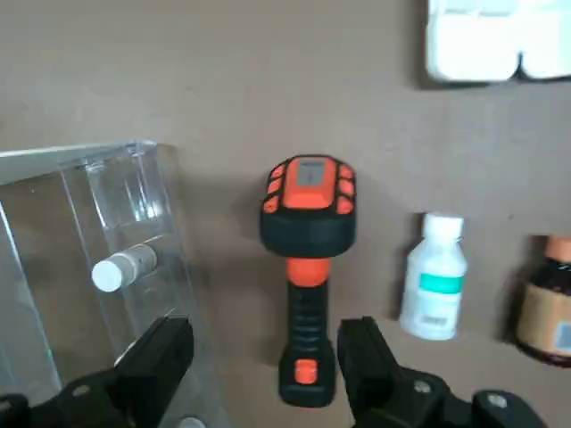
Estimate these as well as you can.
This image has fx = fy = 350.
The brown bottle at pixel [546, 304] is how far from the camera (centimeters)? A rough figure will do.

27 centimeters.

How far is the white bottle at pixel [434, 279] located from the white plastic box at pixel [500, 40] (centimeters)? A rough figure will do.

19 centimeters.

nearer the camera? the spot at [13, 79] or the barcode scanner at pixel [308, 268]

The barcode scanner at pixel [308, 268].

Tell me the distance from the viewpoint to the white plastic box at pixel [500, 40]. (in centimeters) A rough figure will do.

26 centimeters.

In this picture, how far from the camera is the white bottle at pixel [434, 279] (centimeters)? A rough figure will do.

27 centimeters.

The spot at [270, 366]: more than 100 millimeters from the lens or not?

Yep.

